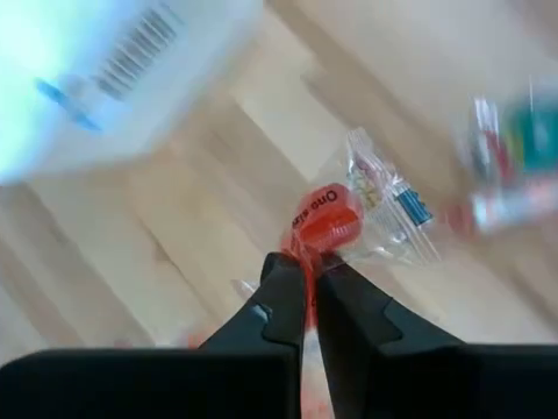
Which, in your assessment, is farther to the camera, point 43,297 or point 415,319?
point 43,297

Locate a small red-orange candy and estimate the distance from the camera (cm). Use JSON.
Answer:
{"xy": [324, 221], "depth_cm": 10.1}

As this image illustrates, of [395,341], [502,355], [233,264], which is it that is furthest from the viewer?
[233,264]

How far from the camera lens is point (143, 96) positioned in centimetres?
19.8

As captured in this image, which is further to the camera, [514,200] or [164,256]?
[164,256]

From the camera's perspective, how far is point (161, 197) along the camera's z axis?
0.21m

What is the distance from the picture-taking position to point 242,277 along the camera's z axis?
203 mm

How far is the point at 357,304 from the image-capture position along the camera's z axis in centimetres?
7.4

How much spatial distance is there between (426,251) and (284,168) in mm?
78

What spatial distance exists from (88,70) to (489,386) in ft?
0.70

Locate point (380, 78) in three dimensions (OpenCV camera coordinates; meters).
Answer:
(0.046, -0.059, 0.171)

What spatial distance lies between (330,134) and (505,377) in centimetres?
15.2

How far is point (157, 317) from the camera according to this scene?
223 millimetres

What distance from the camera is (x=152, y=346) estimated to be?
226mm

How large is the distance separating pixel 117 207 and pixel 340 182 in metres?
0.13

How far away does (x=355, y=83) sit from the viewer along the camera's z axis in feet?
0.57

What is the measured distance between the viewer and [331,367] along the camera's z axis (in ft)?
0.28

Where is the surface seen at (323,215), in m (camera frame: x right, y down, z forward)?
(0.012, 0.002, 0.102)
